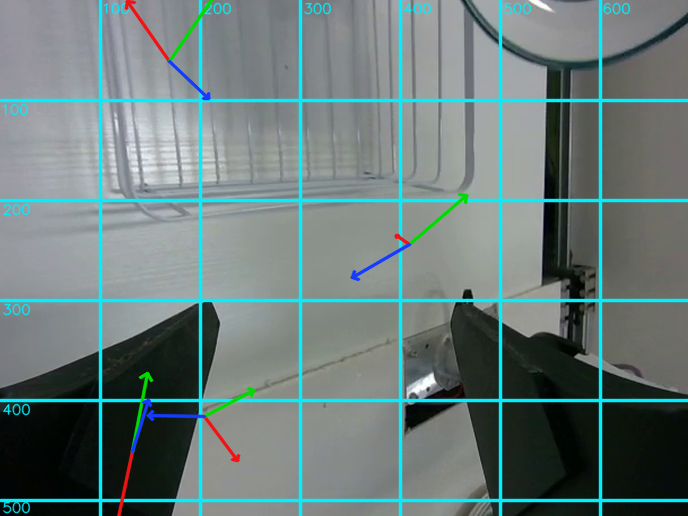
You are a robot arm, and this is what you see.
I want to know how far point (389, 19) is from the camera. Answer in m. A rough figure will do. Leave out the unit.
0.48

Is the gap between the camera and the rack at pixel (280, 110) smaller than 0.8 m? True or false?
True

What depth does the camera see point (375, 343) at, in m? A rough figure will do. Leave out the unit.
0.52

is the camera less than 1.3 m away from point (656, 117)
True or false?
True

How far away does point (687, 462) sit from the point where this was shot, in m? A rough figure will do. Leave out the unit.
0.05

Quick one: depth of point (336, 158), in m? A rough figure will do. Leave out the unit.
0.46

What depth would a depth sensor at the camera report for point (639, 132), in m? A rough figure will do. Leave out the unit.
0.79

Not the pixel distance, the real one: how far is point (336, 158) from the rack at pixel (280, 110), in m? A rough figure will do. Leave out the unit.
0.08

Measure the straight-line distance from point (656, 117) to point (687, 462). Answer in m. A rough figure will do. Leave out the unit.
0.93

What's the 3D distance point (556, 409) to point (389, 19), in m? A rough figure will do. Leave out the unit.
0.50

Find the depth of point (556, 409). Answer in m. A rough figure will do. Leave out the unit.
0.07

